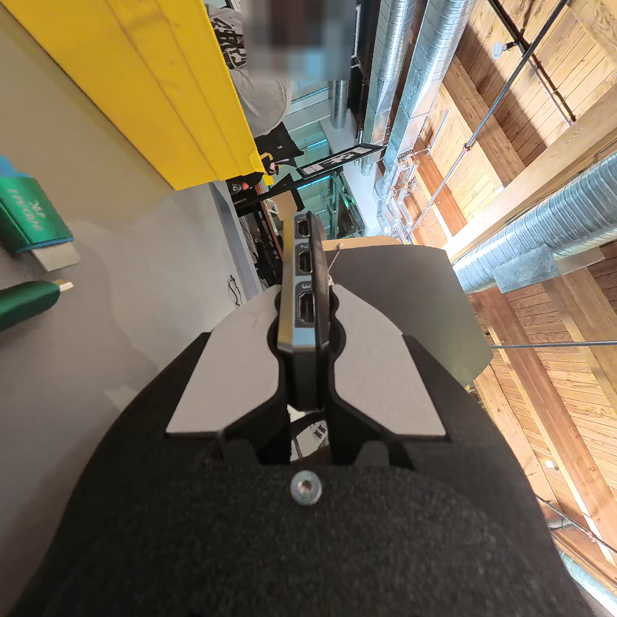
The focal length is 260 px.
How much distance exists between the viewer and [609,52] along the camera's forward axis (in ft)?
5.535

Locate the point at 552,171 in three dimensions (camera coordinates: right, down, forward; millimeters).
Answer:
(1917, -1079, 2034)

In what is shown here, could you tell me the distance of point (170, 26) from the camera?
0.533 feet

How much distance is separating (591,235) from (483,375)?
3832 mm

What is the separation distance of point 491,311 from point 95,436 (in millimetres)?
4629

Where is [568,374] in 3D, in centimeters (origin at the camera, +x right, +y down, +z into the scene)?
(328.0, 83.7, 326.4)

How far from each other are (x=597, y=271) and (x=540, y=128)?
1.507 metres

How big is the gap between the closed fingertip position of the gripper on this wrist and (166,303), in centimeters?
11.4

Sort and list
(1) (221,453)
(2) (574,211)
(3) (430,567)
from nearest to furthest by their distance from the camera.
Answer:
1. (3) (430,567)
2. (1) (221,453)
3. (2) (574,211)

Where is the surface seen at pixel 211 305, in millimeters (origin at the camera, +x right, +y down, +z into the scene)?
(-102, -3, 271)

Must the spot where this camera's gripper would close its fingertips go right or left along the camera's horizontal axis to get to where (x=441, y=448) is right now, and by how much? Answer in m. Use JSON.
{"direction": "right", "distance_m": 0.031}

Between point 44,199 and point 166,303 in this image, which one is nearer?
point 44,199

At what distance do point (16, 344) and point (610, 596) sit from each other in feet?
18.000

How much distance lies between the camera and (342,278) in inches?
16.11

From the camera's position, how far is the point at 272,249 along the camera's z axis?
2528mm

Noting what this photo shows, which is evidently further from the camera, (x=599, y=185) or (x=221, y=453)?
(x=599, y=185)

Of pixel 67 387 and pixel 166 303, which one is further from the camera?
pixel 166 303

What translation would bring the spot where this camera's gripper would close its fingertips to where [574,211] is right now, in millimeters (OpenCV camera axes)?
(1744, -627, 1554)

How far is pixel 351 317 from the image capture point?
10.2 cm

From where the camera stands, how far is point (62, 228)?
108 mm

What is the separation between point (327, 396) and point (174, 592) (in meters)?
0.049

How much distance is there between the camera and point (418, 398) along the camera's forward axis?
0.071 meters

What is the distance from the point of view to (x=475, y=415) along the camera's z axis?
0.067 meters

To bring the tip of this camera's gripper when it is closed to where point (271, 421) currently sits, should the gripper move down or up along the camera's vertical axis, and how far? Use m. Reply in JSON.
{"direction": "down", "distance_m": 0.041}

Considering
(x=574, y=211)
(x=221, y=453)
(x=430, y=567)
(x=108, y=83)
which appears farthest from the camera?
(x=574, y=211)

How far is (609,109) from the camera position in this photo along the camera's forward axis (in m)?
1.586

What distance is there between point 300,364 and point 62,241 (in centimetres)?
11.2
